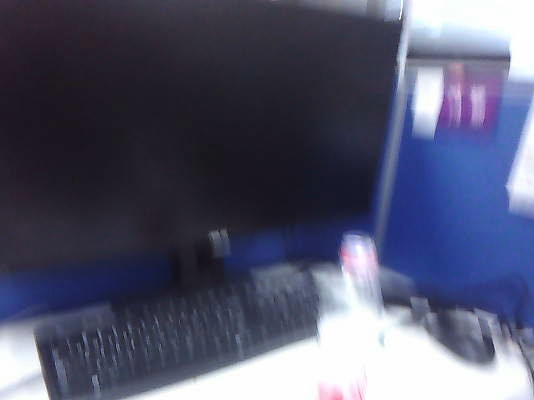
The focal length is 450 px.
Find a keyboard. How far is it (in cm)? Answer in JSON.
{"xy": [130, 349], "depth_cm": 56.9}
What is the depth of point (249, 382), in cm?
56.1
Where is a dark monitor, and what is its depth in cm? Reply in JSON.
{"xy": [118, 127], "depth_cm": 52.4}
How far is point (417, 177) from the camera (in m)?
0.939
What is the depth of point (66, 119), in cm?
49.3
